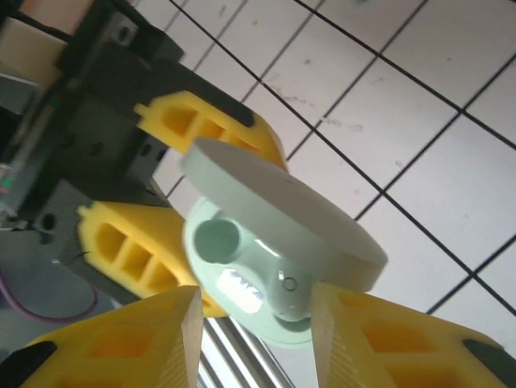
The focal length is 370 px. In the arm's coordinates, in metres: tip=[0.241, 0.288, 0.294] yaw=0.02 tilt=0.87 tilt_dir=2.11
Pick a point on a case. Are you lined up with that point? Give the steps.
Case: at (262, 298)
Spot straight below the gripper: (287, 298)
Error right in the image ≈ -0.009 m
Error up in the image ≈ -0.001 m
Image right, in the arm's axes = (cos(yaw), sin(yaw)) = (cos(0.02), sin(0.02)) = (1.000, 0.020)
Image up, in the arm's axes = (-sin(yaw), cos(yaw)) = (-0.020, 1.000)
Move = error right × image right + error up × image up = -0.009 × (1.000, 0.020) + (-0.001) × (-0.020, 1.000) = (-0.009, -0.001) m
Goal = tip + move = (0.241, 0.288) + (-0.009, -0.001) = (0.232, 0.287) m
Length of the move = √((-0.009)² + (-0.001)²) = 0.009 m
Lined up (within 0.02 m)? 0.009 < 0.02, so yes
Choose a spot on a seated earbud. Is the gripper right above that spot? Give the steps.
Seated earbud: at (292, 285)
Spot straight below the gripper: (287, 298)
Error right in the image ≈ 0.002 m
Error up in the image ≈ 0.004 m
Image right, in the arm's axes = (cos(yaw), sin(yaw)) = (cos(0.02), sin(0.02)) = (1.000, 0.020)
Image up, in the arm's axes = (-sin(yaw), cos(yaw)) = (-0.020, 1.000)
Move = error right × image right + error up × image up = 0.002 × (1.000, 0.020) + 0.004 × (-0.020, 1.000) = (0.002, 0.004) m
Goal = tip + move = (0.241, 0.288) + (0.002, 0.004) = (0.243, 0.292) m
Length of the move = √(0.002² + 0.004²) = 0.004 m
Lined up (within 0.02 m)? 0.004 < 0.02, so yes
